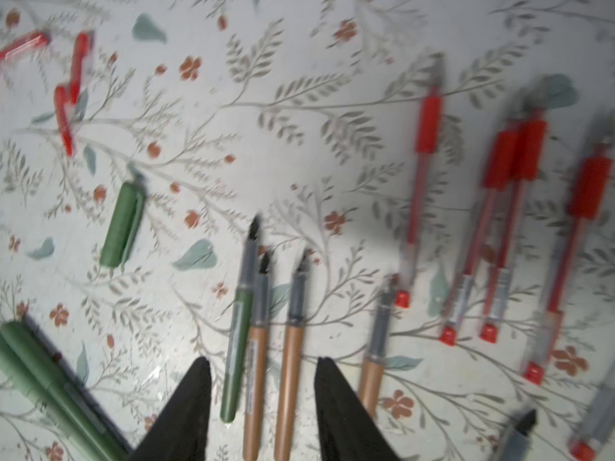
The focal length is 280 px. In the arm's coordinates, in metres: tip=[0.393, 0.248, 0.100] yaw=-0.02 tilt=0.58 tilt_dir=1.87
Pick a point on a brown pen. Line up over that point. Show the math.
Brown pen: pixel (295, 326)
Where the gripper would land: (294, 314)
Error right in the picture ≈ 0.000 m
Error up in the picture ≈ -0.006 m
Picture right, in the arm's axes = (cos(yaw), sin(yaw)) = (cos(-0.02), sin(-0.02)) = (1.000, -0.020)
Picture up, in the arm's axes = (-sin(yaw), cos(yaw)) = (0.020, 1.000)
Move = error right × picture right + error up × picture up = 0.000 × (1.000, -0.020) + (-0.006) × (0.020, 1.000) = (0.000, -0.006) m
New position = tip + move = (0.393, 0.248) + (0.000, -0.006) = (0.393, 0.242) m
Length of the move = √(0.000² + (-0.006)²) = 0.006 m
Lined up before moving (within 0.02 m)? 0.006 < 0.02, so yes
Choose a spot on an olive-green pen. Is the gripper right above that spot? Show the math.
Olive-green pen: pixel (244, 292)
Where the gripper would land: (294, 314)
Error right in the picture ≈ -0.032 m
Error up in the picture ≈ 0.011 m
Picture right, in the arm's axes = (cos(yaw), sin(yaw)) = (cos(-0.02), sin(-0.02)) = (1.000, -0.020)
Picture up, in the arm's axes = (-sin(yaw), cos(yaw)) = (0.020, 1.000)
Move = error right × picture right + error up × picture up = -0.032 × (1.000, -0.020) + 0.011 × (0.020, 1.000) = (-0.032, 0.012) m
New position = tip + move = (0.393, 0.248) + (-0.032, 0.012) = (0.361, 0.260) m
Length of the move = √((-0.032)² + 0.012²) = 0.034 m
Lined up (within 0.02 m)? 0.034 ≥ 0.02, so no
